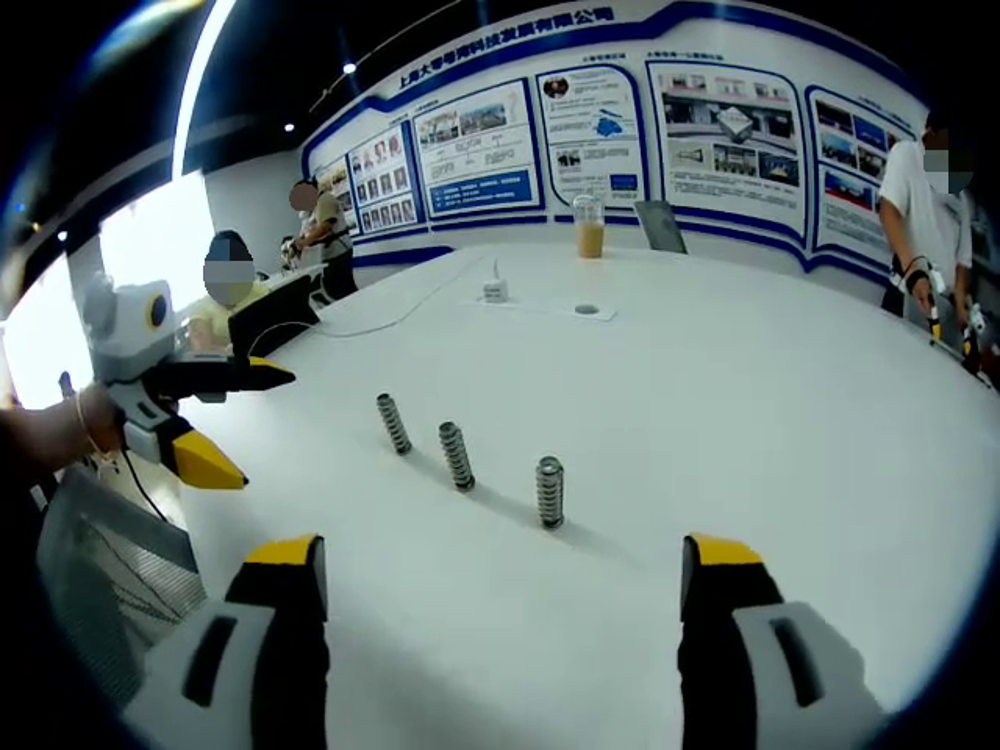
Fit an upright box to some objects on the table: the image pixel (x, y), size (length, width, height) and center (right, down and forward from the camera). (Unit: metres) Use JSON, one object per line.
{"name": "metal spring", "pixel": [549, 471], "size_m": [0.013, 0.009, 0.057], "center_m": [0.030, 0.074, 0.185]}
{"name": "metal spring", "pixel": [450, 436], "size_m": [0.015, 0.013, 0.055], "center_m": [-0.028, 0.060, 0.225]}

